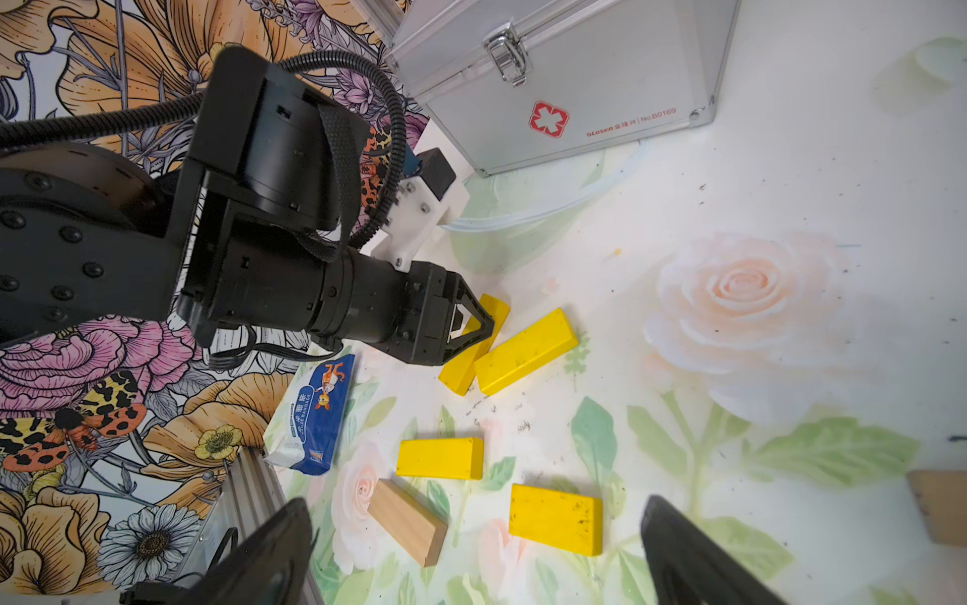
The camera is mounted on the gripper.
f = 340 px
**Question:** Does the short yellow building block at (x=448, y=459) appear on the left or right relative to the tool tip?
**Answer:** Left.

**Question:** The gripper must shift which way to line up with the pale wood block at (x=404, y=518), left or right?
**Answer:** Left.

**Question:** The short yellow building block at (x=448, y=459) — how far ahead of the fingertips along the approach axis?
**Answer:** 0.15 m.

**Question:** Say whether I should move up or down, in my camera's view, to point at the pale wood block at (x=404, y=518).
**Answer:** Down.

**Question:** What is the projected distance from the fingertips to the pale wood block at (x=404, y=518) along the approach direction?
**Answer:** 0.13 m.

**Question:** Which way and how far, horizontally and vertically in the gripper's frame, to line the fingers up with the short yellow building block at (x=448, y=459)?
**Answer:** Left 0.02 m, then down 0.14 m.

